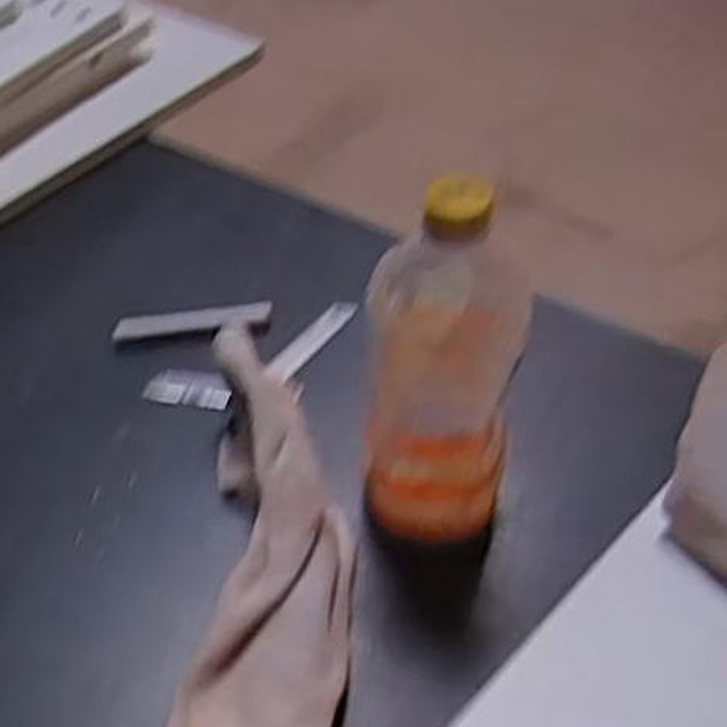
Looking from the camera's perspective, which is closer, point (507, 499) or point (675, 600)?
point (675, 600)

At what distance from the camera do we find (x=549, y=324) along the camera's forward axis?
0.664 meters

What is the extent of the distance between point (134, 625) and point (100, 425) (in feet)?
0.512

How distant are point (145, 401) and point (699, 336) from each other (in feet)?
4.968

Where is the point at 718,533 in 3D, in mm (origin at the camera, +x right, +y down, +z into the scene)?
(178, 87, 521)

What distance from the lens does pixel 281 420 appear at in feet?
1.869

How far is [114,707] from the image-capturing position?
488mm

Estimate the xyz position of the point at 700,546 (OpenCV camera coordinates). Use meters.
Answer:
(0.172, 0.095, 0.528)

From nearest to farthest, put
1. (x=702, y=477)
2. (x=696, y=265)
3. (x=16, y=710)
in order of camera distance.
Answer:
(x=16, y=710) < (x=702, y=477) < (x=696, y=265)

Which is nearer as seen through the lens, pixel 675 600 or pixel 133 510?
pixel 675 600

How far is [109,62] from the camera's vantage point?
898 mm

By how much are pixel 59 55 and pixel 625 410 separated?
58.2cm

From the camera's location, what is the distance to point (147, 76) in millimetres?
951

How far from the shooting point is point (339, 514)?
54.7cm

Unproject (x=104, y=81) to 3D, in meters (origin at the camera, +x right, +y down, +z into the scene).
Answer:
(-0.256, -0.279, 0.910)

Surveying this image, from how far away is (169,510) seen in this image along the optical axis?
1.873ft

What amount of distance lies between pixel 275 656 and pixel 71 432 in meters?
0.236

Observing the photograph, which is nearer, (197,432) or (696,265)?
(197,432)

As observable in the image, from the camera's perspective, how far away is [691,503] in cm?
52.9

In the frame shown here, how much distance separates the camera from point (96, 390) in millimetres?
647

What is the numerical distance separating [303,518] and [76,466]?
17.5cm

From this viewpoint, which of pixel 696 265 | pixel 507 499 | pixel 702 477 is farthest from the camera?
pixel 696 265

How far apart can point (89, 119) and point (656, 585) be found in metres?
0.659
